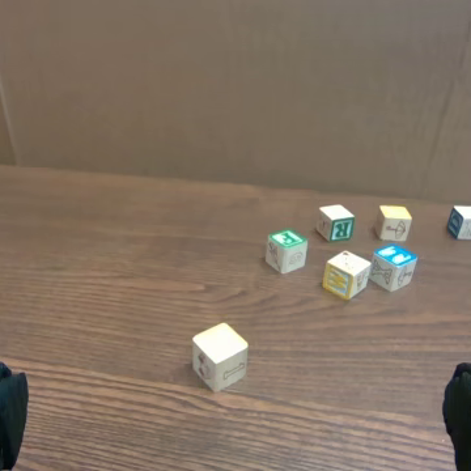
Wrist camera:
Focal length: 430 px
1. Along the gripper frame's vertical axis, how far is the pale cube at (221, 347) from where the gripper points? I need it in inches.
down by 5.0
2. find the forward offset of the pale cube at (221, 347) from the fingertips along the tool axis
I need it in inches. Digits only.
6.3
